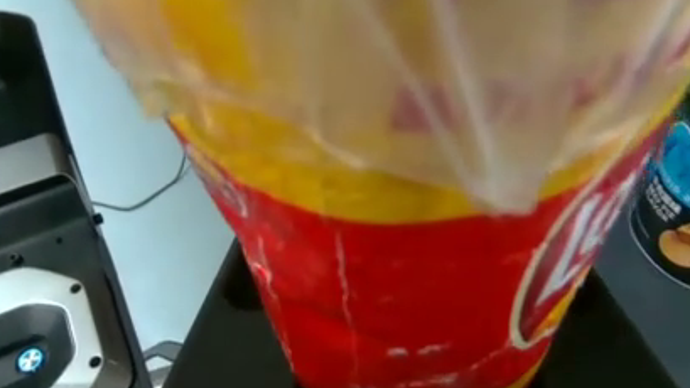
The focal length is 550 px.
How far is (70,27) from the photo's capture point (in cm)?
176.5

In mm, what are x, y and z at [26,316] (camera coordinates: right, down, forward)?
(-223, 85, 388)

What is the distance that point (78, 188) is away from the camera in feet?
1.46

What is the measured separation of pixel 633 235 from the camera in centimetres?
26.1

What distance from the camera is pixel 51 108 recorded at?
0.48 metres

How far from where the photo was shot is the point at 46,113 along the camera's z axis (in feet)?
1.57

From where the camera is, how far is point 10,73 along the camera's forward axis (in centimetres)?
49.6

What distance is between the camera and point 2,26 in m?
0.53

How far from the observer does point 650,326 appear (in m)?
0.24

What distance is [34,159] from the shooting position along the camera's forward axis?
17.41 inches
